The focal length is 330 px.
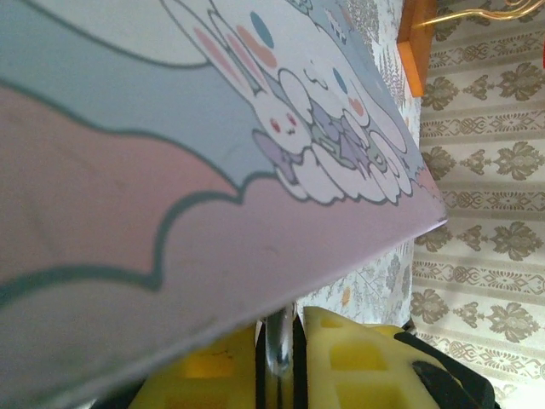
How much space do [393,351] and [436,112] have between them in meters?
0.698

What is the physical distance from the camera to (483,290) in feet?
1.943

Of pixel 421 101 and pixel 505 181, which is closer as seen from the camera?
pixel 505 181

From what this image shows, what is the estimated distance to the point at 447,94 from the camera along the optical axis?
650 millimetres

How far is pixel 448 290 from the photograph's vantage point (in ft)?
2.049

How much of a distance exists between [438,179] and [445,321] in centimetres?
27.3

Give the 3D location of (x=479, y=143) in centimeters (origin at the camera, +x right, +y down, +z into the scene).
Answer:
(38.0, -11.5, 61.3)

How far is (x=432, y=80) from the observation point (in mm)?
668

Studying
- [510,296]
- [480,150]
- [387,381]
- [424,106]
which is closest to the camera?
[387,381]

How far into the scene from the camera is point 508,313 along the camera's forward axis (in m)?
0.569

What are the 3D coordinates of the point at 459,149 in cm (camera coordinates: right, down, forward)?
(35.3, -10.6, 63.1)

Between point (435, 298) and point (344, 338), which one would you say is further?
point (435, 298)

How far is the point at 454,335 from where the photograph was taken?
0.614 meters

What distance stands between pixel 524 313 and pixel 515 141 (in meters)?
0.296

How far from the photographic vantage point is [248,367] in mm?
64

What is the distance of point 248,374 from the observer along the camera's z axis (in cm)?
6.2

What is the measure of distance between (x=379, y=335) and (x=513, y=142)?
66.1 centimetres

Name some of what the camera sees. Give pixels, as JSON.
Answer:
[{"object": "pale blue cartoon tin", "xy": [171, 170]}]
